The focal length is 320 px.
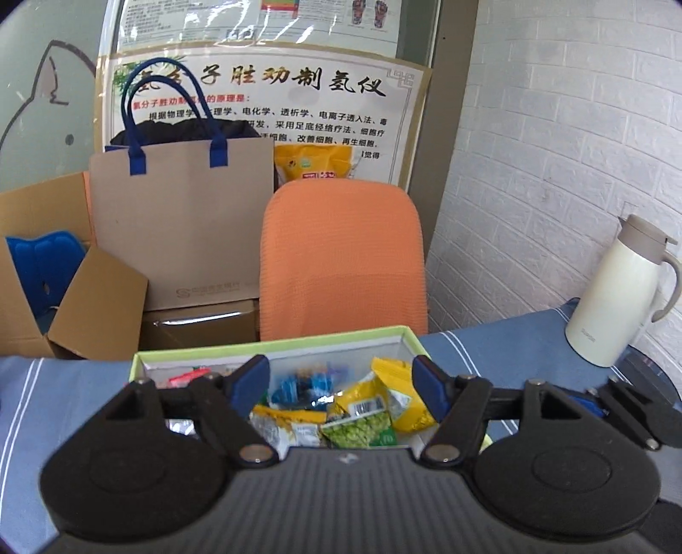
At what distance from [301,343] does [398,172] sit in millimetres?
840

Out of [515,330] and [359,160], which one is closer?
[515,330]

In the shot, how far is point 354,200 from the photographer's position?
64.2 cm

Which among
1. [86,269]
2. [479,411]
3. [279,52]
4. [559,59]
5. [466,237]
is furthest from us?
[466,237]

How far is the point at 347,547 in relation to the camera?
37 millimetres

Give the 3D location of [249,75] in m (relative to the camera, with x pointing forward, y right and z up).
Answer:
(0.691, -0.278, 0.564)

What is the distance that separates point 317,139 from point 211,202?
39.1 cm

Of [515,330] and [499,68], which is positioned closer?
[515,330]

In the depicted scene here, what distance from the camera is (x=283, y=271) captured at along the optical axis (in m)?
0.615

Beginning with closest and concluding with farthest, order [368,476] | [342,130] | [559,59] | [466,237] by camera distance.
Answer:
[368,476] < [559,59] < [342,130] < [466,237]

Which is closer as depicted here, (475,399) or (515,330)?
(475,399)

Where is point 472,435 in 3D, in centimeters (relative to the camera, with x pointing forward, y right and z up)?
(6.6, 2.9, -3.6)

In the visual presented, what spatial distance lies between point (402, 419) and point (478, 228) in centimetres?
80.4

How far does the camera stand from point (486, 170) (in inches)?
33.16

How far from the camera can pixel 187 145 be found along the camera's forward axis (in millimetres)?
547

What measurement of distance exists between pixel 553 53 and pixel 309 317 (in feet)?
2.901

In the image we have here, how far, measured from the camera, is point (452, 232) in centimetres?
103.5

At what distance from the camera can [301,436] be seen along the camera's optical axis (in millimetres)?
224

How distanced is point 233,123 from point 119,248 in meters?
0.394

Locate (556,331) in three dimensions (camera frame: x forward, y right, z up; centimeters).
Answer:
(51.7, 39.3, -9.1)

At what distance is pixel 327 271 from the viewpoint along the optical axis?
0.648m

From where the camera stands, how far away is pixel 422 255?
72.2 centimetres

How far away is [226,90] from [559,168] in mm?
873
